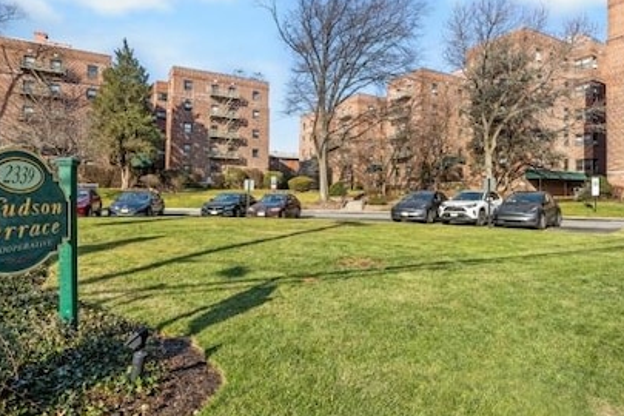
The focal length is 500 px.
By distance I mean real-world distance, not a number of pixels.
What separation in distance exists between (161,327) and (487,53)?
3795cm

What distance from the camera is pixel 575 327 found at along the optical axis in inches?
203

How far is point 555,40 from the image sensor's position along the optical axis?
133 feet

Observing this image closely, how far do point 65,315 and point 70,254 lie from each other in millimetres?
550

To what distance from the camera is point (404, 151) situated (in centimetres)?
5084

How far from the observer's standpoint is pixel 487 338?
481 centimetres

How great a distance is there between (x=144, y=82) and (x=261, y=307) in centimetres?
5141

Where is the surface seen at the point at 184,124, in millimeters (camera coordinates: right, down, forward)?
(-16277, -10842, 66765)

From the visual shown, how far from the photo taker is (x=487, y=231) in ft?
50.9

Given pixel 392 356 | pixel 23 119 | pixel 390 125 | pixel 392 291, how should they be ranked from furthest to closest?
pixel 390 125
pixel 23 119
pixel 392 291
pixel 392 356

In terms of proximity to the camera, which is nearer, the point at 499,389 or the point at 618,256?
the point at 499,389

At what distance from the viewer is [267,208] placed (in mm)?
26103

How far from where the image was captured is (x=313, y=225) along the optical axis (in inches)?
686

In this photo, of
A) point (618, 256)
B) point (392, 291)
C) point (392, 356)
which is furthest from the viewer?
point (618, 256)

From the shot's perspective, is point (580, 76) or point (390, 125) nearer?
point (580, 76)

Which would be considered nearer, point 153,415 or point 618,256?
point 153,415

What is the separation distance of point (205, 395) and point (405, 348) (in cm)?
183

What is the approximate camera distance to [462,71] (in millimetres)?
39988

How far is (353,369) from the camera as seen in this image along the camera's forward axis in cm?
410

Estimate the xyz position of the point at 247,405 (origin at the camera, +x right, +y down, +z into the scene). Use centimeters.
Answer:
(-44, 137, 349)

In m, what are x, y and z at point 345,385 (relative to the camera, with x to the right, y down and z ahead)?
(0.27, 1.37, 3.80)

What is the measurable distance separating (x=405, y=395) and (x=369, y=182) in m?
51.9

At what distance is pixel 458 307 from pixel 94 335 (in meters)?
3.90
